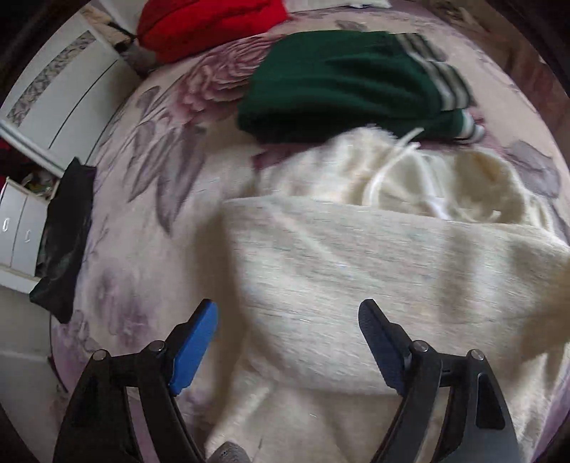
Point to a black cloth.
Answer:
(63, 238)

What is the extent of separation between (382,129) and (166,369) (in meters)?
0.31

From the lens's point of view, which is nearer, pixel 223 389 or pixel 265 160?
pixel 223 389

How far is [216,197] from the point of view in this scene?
0.32 m

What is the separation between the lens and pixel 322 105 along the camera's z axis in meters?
0.24

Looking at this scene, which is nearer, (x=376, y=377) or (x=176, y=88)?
(x=376, y=377)

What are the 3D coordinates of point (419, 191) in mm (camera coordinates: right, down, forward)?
(166, -63, 221)

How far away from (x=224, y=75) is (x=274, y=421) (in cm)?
76.5

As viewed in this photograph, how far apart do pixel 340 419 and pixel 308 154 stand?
1.024ft

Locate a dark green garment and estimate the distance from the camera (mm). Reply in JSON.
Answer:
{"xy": [341, 81], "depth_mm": 239}

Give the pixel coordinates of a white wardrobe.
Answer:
(60,92)

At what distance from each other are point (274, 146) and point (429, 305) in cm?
29.9

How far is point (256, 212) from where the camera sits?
0.23 meters

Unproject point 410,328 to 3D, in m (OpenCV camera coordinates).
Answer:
(0.124, 0.084, 0.174)

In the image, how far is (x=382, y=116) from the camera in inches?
8.74

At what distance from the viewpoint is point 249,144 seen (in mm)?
341

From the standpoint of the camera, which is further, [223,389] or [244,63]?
[244,63]

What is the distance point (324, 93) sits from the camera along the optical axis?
24.3 centimetres

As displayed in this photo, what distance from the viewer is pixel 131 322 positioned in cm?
30.1

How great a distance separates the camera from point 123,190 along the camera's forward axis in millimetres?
430

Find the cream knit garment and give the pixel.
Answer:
[373, 270]
